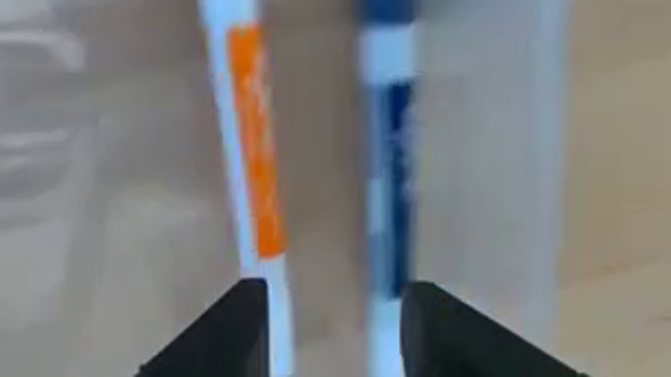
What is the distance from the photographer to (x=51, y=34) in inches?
5.77

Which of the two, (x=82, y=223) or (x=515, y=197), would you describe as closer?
(x=82, y=223)

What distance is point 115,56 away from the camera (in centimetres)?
15.1

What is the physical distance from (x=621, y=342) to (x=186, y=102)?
0.14m

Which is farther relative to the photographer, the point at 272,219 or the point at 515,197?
the point at 515,197

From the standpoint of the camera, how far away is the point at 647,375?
0.21 meters

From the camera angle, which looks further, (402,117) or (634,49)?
(634,49)

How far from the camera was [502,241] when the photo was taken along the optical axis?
0.18 meters

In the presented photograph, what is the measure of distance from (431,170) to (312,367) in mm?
60

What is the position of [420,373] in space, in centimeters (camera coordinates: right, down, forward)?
(1.1, 2.5, 9.5)

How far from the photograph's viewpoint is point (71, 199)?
0.507ft

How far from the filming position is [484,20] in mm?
165

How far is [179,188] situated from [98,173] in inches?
0.74

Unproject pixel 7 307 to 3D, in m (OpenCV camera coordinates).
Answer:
(-0.077, 0.028, 0.161)

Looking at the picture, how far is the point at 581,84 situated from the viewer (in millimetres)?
175

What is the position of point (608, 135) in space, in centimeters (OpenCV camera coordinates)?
(6.7, -1.3, 18.1)

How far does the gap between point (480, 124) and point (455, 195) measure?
0.060 feet

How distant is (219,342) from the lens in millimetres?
80

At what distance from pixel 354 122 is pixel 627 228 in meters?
0.08

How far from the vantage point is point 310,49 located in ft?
0.52

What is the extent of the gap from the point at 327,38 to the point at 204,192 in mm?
45
